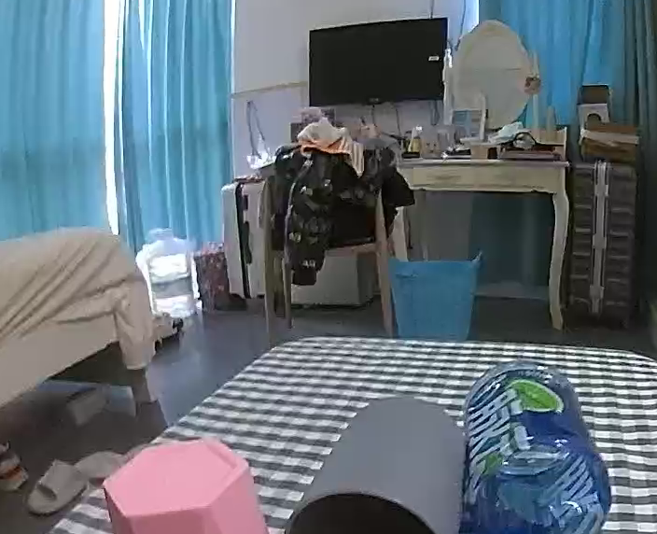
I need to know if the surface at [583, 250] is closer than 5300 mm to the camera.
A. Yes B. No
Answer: A
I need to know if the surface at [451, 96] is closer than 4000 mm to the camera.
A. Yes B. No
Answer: A
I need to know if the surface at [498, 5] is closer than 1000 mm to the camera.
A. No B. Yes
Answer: A
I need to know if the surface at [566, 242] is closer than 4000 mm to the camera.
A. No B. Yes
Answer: B
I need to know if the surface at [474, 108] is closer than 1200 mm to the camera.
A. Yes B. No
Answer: B
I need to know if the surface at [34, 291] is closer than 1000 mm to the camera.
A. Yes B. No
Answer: B
